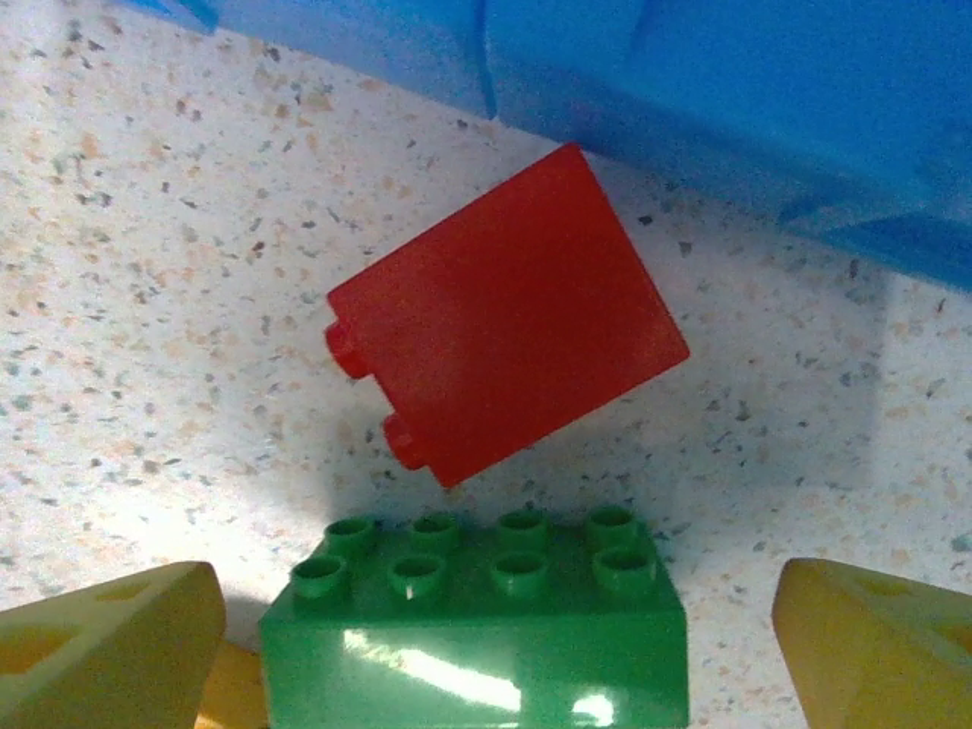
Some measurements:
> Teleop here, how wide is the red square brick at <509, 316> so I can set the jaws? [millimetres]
37
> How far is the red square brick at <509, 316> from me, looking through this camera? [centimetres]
7.7
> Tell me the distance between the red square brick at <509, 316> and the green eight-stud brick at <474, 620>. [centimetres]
4.5
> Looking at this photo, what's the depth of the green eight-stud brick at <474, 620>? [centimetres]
8.6
